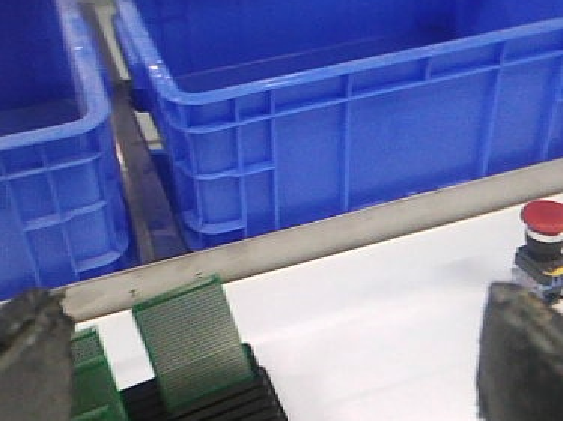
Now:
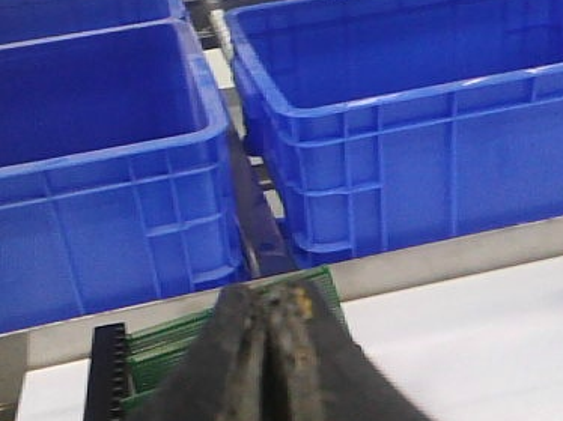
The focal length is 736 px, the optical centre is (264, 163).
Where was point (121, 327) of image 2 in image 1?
out of view
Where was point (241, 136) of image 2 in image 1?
[126, 81]
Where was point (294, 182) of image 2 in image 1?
[183, 163]
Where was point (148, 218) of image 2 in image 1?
[23, 212]
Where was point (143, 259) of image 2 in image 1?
[21, 251]
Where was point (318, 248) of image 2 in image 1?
[209, 229]
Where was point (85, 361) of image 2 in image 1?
out of view
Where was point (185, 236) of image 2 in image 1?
[66, 227]
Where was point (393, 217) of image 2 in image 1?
[286, 193]
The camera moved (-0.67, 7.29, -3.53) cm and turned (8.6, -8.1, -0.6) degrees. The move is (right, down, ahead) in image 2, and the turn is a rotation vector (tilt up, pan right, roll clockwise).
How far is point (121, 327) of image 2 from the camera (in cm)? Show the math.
Same point in image 1: out of view, so can't triangulate
Depth by eye ≈ 48.2 cm
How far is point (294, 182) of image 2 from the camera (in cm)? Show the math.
Same point in image 1: (183, 163)
Lens distortion: small
Corrected for the turn = (183, 163) rotated by (-8.6, 8.1, 0.6) degrees = (287, 274)
Disparity in y = 274 - 182 = 92 px
Pixels from centre = 274 - 163 = 111 px
Depth = (focal length * move down - pixels from centre * move ahead) / disparity = (736 * 7.29 - 111 * (-3.53)) / 92 = (5365.44 - (-391.83)) / 92 = 5757.27 / 92 = 62.6 cm
